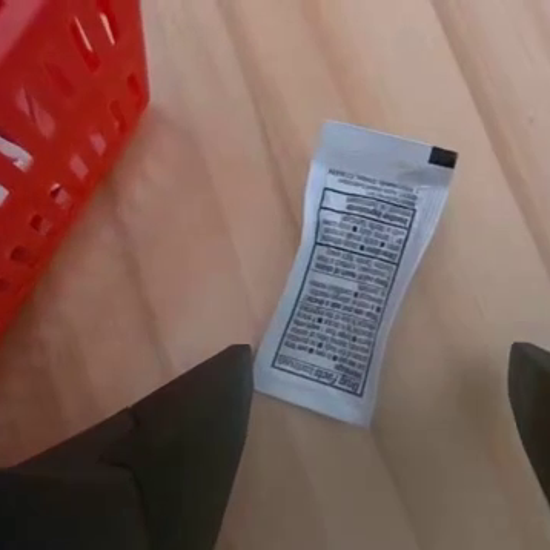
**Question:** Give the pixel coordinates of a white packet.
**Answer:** <354, 277>

